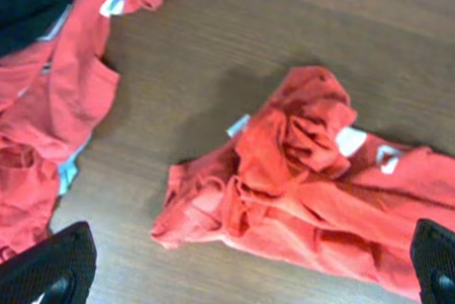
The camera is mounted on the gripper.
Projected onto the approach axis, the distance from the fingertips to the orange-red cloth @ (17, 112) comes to 23.4 centimetres.
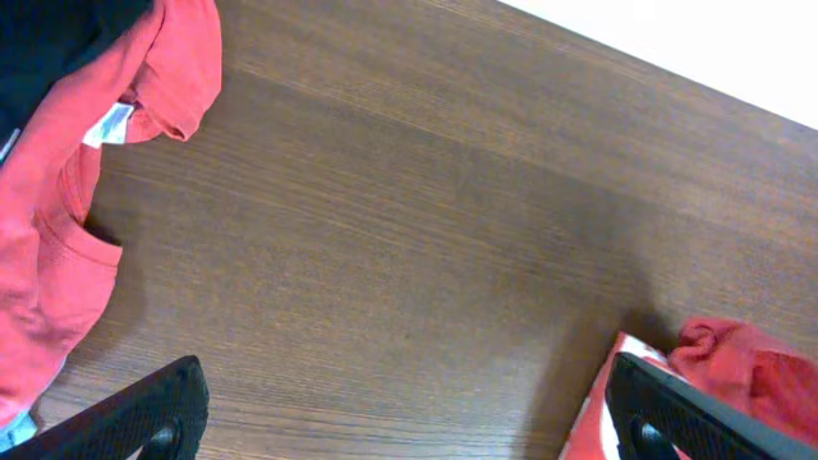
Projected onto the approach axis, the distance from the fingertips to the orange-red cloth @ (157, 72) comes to 23.4 centimetres.
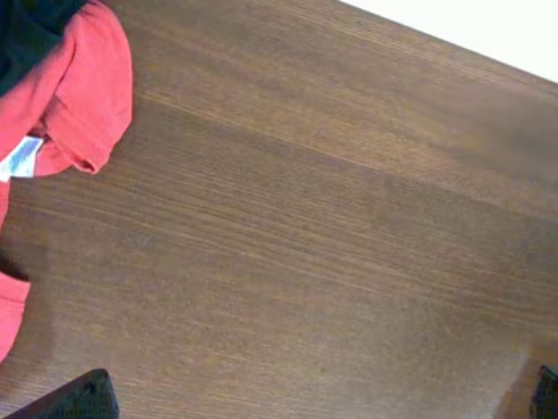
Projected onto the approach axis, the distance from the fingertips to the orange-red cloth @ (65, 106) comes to 23.3 centimetres.
